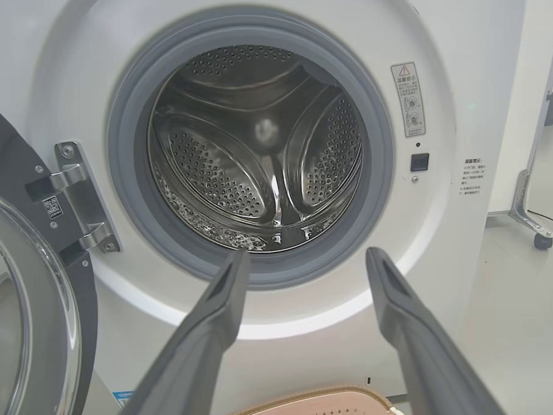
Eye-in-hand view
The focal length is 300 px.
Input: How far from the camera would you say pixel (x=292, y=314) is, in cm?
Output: It's 45.6 centimetres away.
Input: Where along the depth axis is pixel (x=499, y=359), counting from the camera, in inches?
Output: Estimated at 25.7 inches.
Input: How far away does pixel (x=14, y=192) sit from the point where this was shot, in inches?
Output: Its depth is about 11.3 inches.
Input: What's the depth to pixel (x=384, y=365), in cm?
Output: About 52.2 centimetres from the camera.
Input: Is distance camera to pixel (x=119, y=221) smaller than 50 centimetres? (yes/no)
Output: yes
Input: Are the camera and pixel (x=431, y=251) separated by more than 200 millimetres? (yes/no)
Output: yes
